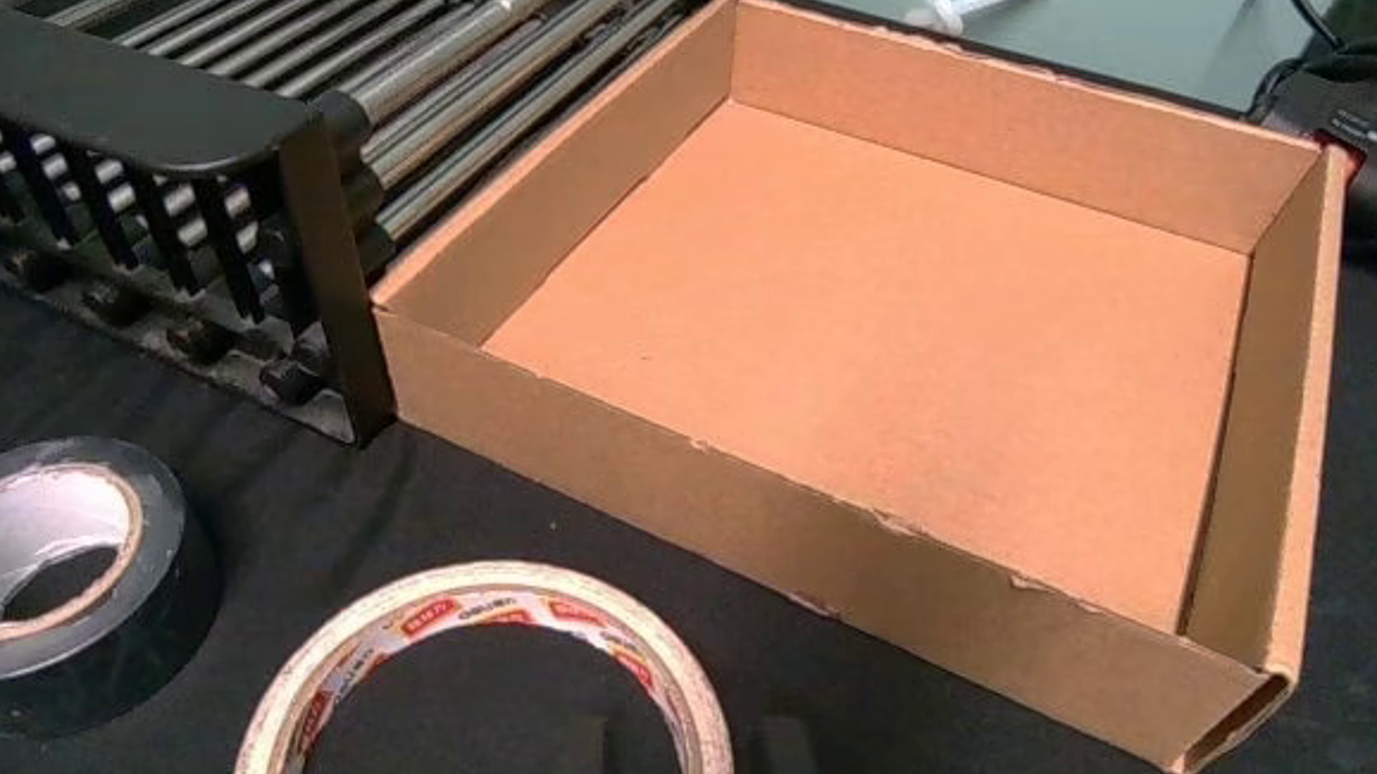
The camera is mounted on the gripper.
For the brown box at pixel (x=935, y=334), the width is 8.0 inches.
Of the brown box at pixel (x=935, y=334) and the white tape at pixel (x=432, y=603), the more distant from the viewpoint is the brown box.
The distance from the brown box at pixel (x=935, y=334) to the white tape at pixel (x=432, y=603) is 6.4 inches.
